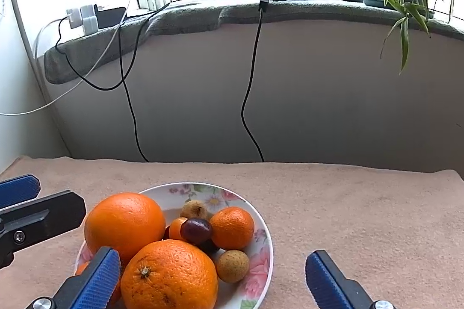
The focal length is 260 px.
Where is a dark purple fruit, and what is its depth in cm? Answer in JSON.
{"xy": [196, 230], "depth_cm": 19.8}
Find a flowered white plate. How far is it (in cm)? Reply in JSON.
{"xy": [238, 301], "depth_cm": 18.0}
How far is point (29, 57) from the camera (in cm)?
47.0
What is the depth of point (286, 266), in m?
0.220
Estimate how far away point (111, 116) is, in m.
0.518
